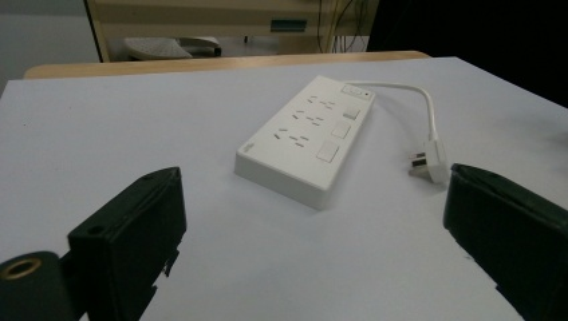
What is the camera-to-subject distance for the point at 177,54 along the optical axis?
173.5 centimetres

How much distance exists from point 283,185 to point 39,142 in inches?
8.95

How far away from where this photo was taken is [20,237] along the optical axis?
0.192 meters

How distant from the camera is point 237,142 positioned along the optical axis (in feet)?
0.993

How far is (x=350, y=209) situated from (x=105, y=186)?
204 millimetres

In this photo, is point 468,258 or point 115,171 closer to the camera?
point 468,258

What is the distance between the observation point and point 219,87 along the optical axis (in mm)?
388

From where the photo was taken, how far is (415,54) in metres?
0.706

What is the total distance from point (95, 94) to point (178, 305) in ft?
0.923

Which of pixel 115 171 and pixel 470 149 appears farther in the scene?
pixel 470 149

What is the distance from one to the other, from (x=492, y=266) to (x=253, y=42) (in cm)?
254.3

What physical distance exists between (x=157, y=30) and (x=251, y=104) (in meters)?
1.209

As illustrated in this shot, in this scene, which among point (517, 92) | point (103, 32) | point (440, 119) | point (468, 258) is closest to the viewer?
point (468, 258)

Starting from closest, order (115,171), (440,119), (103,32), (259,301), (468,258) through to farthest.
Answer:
(259,301) < (468,258) < (115,171) < (440,119) < (103,32)

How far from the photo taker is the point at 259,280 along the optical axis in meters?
0.191

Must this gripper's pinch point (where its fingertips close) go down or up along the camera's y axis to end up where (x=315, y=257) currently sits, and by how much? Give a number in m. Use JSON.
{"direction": "down", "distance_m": 0.062}

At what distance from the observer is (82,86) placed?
13.66 inches

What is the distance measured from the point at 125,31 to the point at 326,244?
1.419 metres

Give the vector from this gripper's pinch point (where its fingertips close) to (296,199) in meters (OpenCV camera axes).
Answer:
(0.001, 0.026, 0.135)

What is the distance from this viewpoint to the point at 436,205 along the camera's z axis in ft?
0.885

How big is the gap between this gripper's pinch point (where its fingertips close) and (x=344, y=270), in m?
0.119

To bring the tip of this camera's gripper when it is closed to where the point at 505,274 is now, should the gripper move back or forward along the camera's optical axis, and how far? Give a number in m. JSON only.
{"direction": "back", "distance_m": 0.042}

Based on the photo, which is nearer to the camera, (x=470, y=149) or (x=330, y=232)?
(x=330, y=232)

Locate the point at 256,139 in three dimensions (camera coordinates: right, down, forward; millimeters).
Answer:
(-26, -19, 268)

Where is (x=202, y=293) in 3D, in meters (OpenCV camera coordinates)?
(-0.050, 0.082, 0.179)

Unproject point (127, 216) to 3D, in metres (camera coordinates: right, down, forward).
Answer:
(-0.035, 0.012, 0.065)

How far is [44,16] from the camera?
1.095 metres
